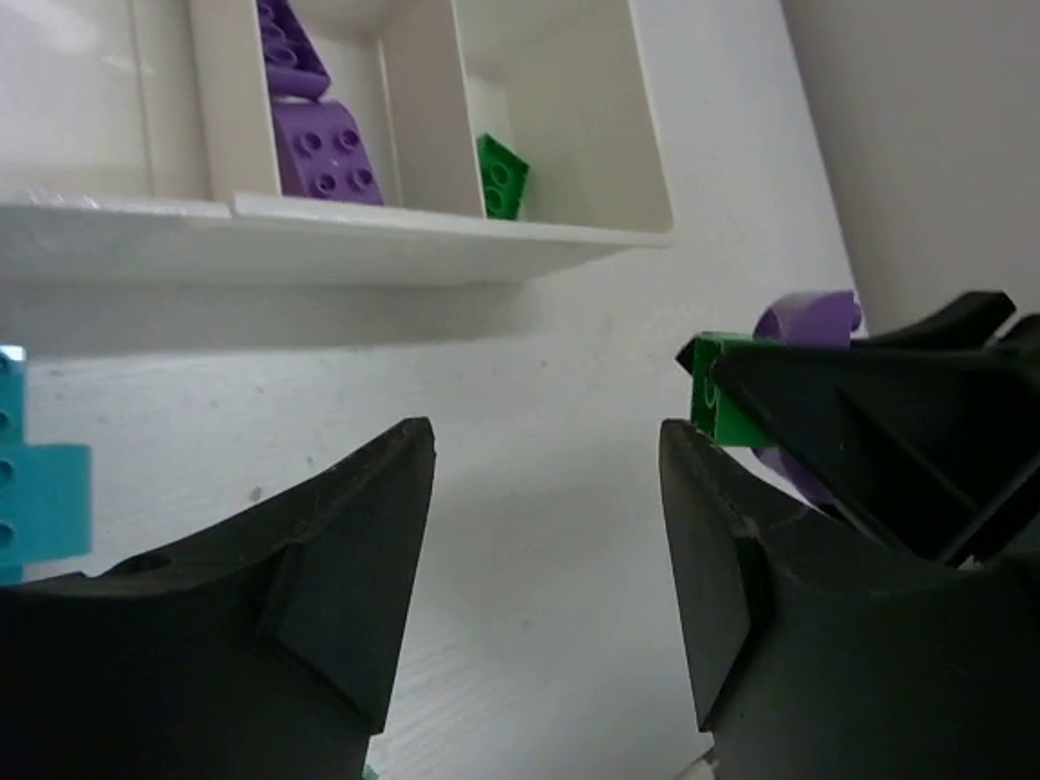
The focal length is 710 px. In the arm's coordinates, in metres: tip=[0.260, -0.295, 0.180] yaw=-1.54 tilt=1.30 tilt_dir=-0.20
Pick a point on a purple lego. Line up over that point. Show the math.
Purple lego: at (322, 160)
Going straight down, the gripper lands at: (278, 507)
Error right in the picture ≈ -0.016 m, ignoring height (the point only appears right of the landing spot because of the viewpoint)
Error up in the picture ≈ 0.125 m
Picture right, in the arm's axes = (cos(yaw), sin(yaw)) = (cos(-1.54), sin(-1.54)) = (0.031, -1.000)
Picture up, in the arm's axes = (-sin(yaw), cos(yaw)) = (1.000, 0.031)
Move = error right × picture right + error up × picture up = -0.016 × (0.031, -1.000) + 0.125 × (1.000, 0.031) = (0.125, 0.020) m
Goal = tip + move = (0.260, -0.295) + (0.125, 0.020) = (0.385, -0.275) m
Distance to move = √(0.125² + 0.020²) = 0.127 m
Lined up already (within 0.02 m)? 0.127 ≥ 0.02, so no
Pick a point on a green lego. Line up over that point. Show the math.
Green lego: at (503, 172)
Going straight down, the gripper lands at: (278, 507)
Error right in the picture ≈ 0.085 m
Error up in the picture ≈ 0.176 m
Picture right, in the arm's axes = (cos(yaw), sin(yaw)) = (cos(-1.54), sin(-1.54)) = (0.031, -1.000)
Picture up, in the arm's axes = (-sin(yaw), cos(yaw)) = (1.000, 0.031)
Move = error right × picture right + error up × picture up = 0.085 × (0.031, -1.000) + 0.176 × (1.000, 0.031) = (0.179, -0.080) m
Goal = tip + move = (0.260, -0.295) + (0.179, -0.080) = (0.439, -0.375) m
Distance to move = √(0.179² + (-0.080)²) = 0.196 m
Lined up already (within 0.02 m)? 0.196 ≥ 0.02, so no
